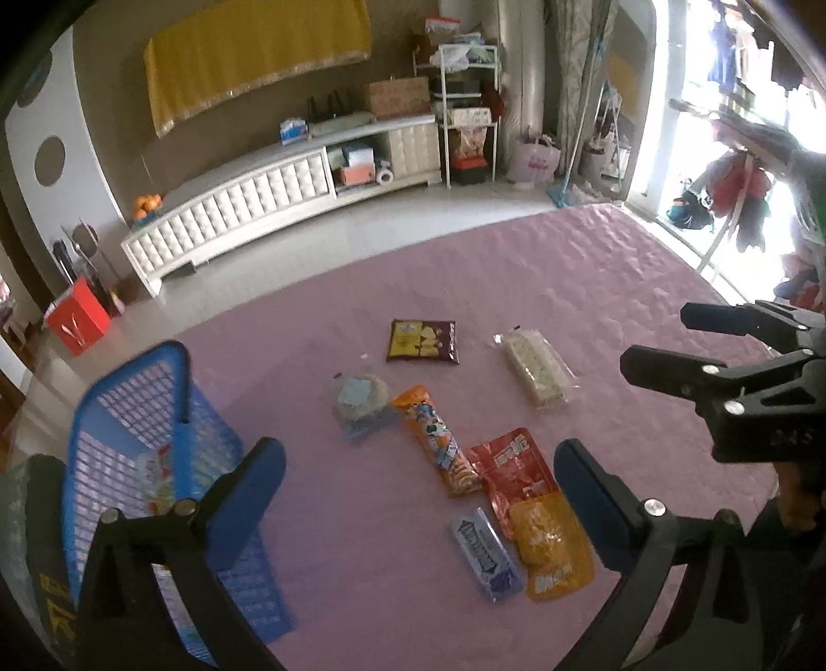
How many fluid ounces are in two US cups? There are 16 US fluid ounces in two US cups.
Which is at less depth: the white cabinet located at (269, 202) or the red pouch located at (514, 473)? The red pouch.
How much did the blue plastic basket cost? I can't tell what the basket cost from a photo.
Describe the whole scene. Several small packaged items are spread out on a pinkish-purple surface, with a blue plastic basket on the left and dark gripper parts around the edges. Behind them is a room with a long white cabinet, a white shelf rack and a yellow cloth hanging on the wall. Clothes hang on a rack by a bright window or doorway on the right.
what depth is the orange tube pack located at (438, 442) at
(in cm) Approximately 24.6 centimeters.
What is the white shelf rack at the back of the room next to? It is next to the right end of the long white cabinet.
